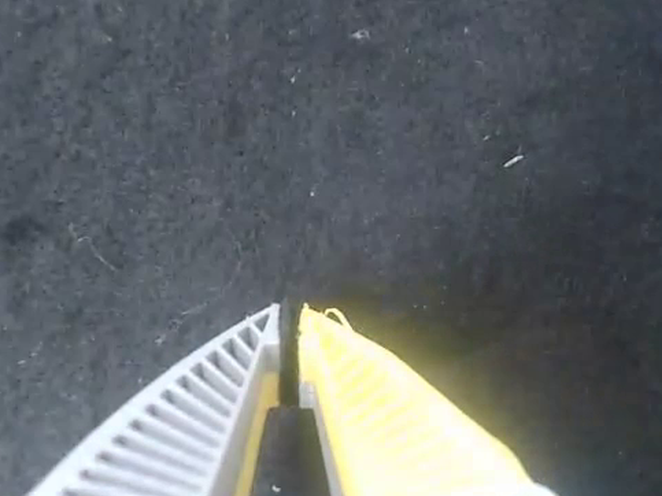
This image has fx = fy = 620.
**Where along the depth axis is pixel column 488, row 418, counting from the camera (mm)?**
139 mm

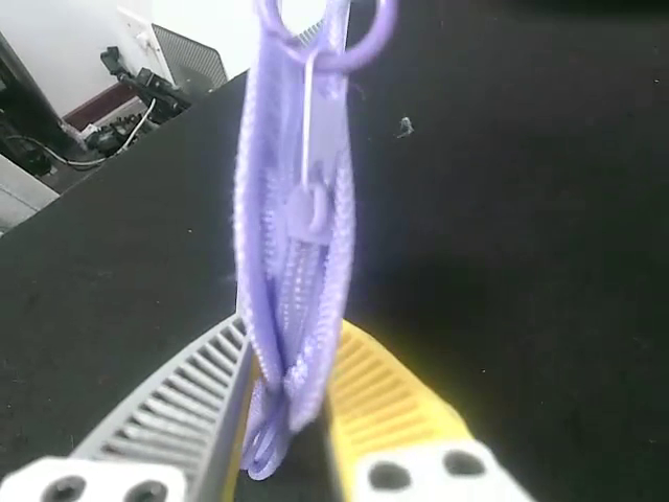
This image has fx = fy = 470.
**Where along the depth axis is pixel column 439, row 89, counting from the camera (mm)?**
395 mm

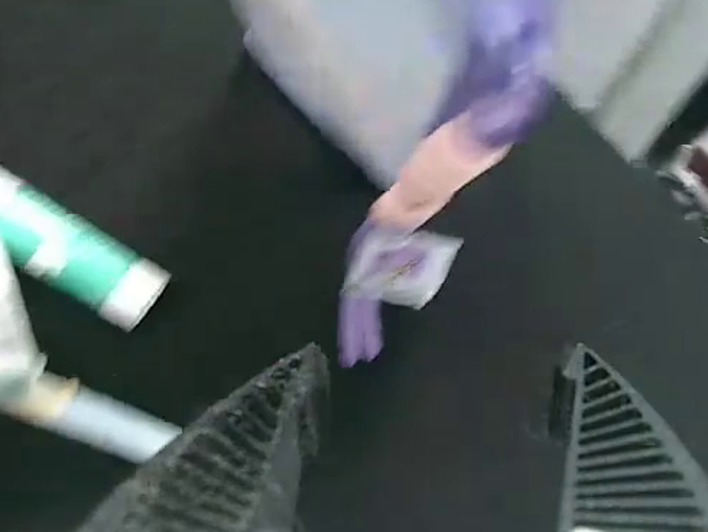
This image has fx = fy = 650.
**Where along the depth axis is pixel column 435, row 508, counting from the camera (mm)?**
251 mm

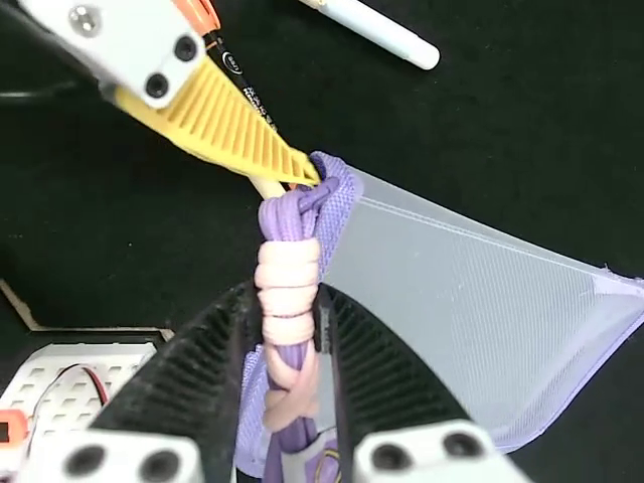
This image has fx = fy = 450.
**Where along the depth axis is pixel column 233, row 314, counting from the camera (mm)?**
116 mm

